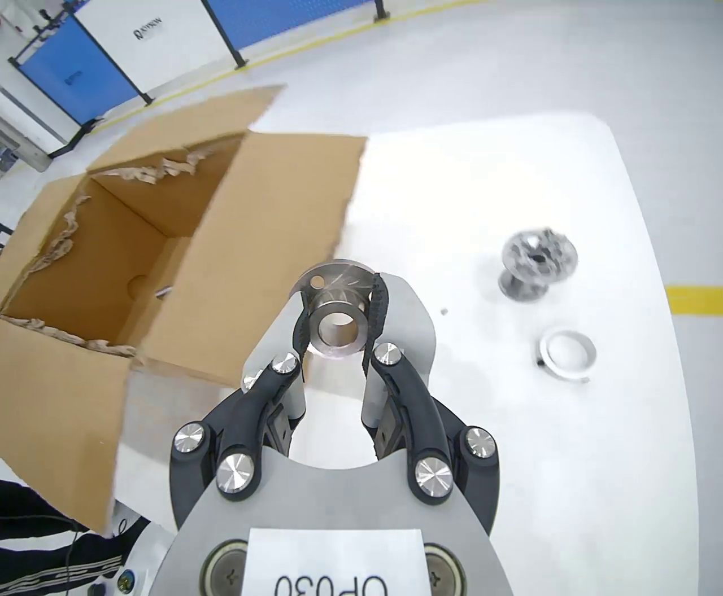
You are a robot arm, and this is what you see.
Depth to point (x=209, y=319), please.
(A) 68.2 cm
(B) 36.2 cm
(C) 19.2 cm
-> C
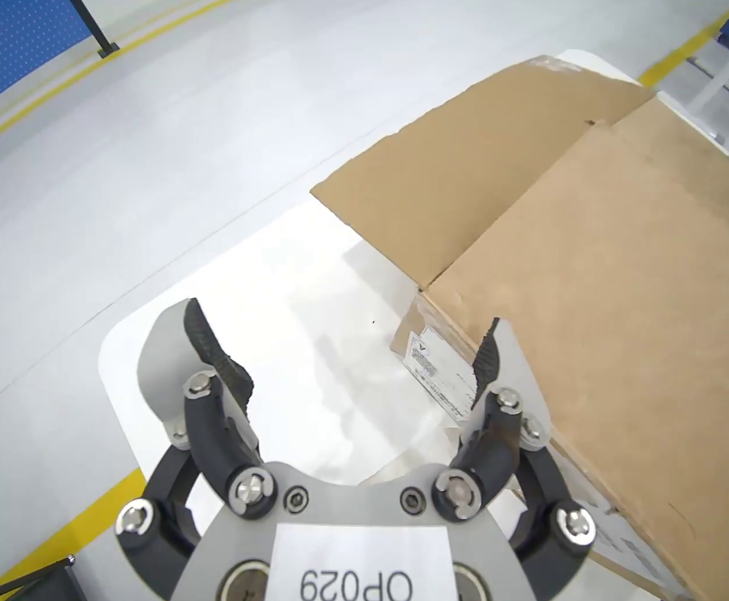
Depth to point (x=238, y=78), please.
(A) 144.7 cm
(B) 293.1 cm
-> A
